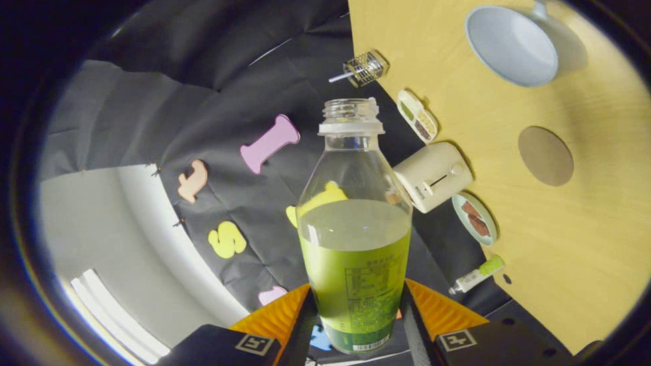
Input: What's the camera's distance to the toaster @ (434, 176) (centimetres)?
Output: ~49.3cm.
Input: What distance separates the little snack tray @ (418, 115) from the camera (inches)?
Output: ~23.0in.
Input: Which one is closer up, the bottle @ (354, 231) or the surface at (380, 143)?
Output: The bottle @ (354, 231).
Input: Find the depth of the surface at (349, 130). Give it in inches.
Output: ~3.8in.
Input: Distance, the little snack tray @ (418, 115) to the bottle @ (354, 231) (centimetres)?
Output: ~62.4cm.
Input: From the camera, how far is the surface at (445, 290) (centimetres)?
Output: ~73.2cm.
